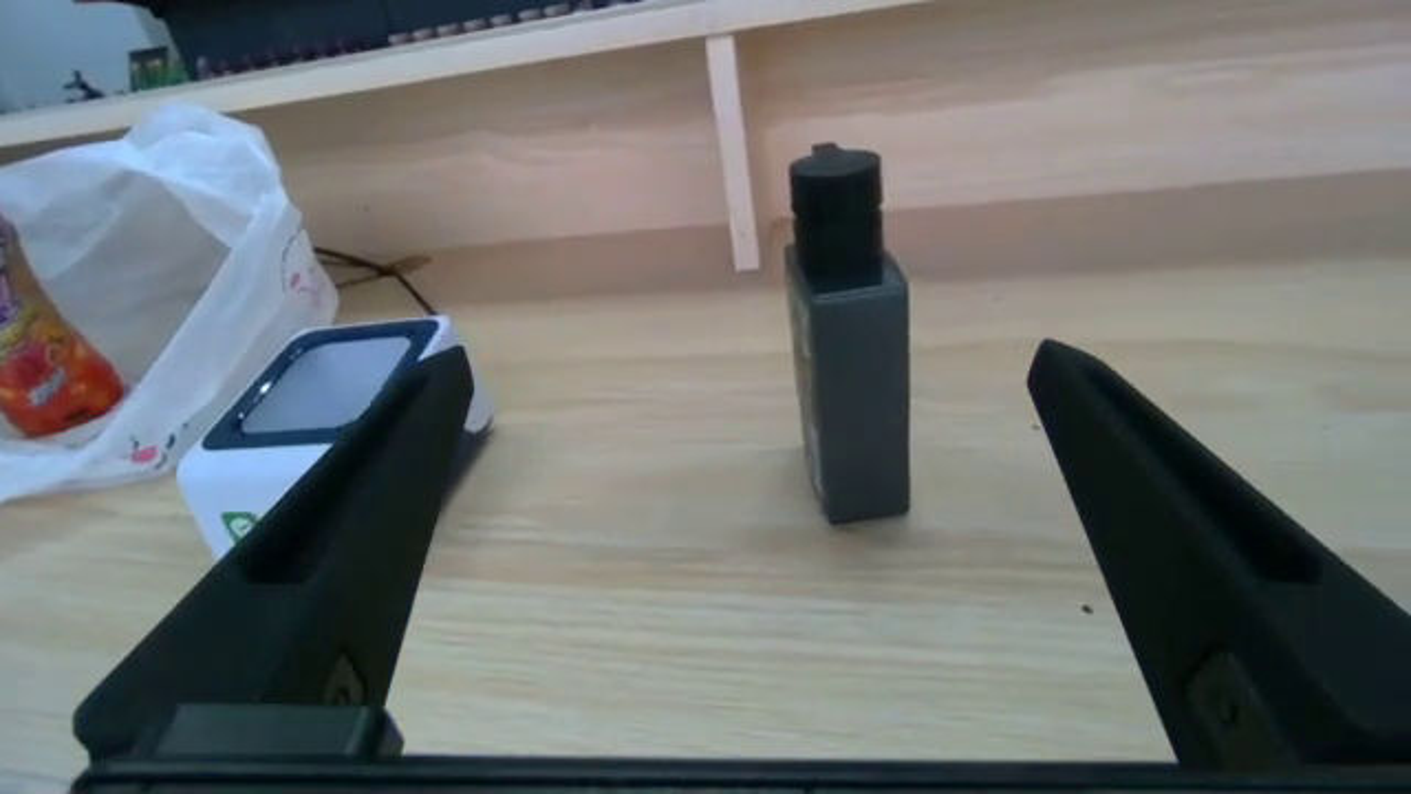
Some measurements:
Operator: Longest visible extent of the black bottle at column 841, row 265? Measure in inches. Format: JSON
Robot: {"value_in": 5.5}
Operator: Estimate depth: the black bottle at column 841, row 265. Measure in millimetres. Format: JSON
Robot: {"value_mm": 242}
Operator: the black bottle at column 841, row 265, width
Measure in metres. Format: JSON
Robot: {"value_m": 0.038}
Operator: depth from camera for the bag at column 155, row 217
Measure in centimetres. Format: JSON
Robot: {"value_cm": 54.0}
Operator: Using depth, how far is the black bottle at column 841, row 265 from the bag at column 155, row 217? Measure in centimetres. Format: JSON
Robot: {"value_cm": 55.3}
